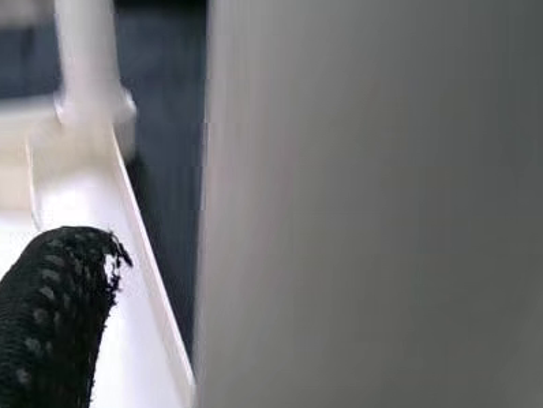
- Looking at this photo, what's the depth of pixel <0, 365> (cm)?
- 5.7 centimeters
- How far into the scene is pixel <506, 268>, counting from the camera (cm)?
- 6.0 centimeters
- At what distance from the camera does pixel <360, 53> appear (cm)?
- 5.3 centimeters
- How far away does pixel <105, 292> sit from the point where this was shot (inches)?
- 3.4 inches
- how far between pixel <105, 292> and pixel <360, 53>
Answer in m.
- 0.055 meters
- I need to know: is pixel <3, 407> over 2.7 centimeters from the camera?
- yes
